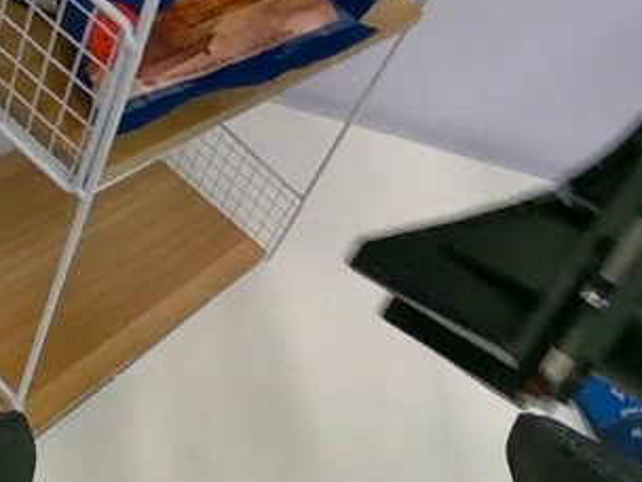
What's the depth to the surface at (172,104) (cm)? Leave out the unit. 33.8
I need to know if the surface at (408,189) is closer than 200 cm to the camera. Yep.
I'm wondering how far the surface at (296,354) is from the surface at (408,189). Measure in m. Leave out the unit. 0.285
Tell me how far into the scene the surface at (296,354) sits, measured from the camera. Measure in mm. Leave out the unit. 648
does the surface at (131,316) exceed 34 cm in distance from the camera Yep.
